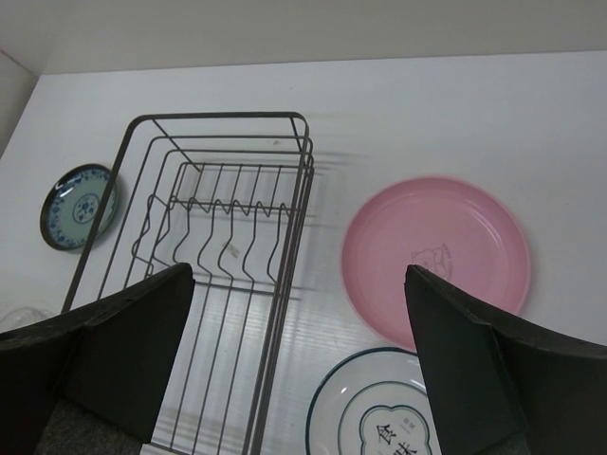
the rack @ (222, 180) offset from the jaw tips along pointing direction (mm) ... 322
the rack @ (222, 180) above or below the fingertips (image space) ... above
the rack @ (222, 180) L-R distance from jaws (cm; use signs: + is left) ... 12.8
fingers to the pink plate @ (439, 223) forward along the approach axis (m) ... 0.202
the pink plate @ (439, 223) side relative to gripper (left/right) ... right
